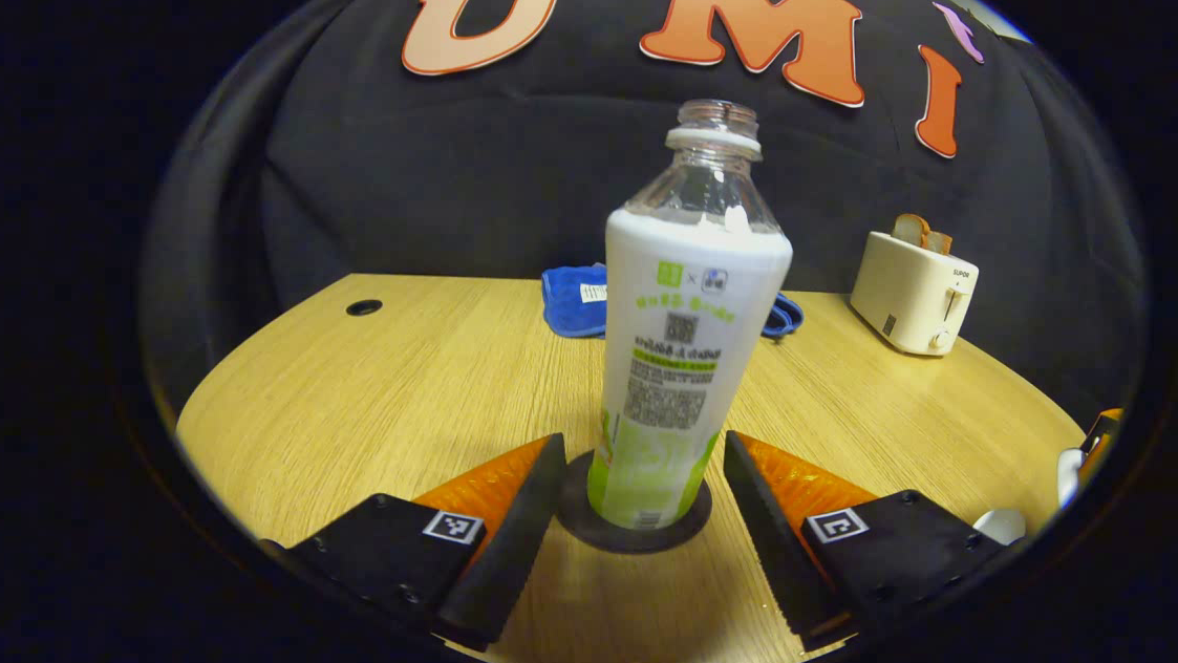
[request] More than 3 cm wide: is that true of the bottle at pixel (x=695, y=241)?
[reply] Yes.
